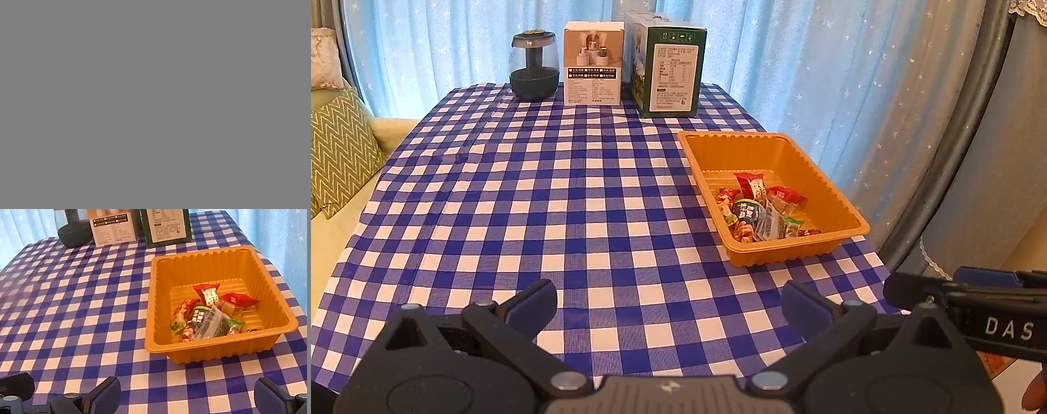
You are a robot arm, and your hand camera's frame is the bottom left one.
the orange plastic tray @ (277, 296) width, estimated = 8.6 inches
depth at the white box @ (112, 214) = 30.3 inches
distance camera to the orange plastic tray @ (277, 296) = 16.8 inches
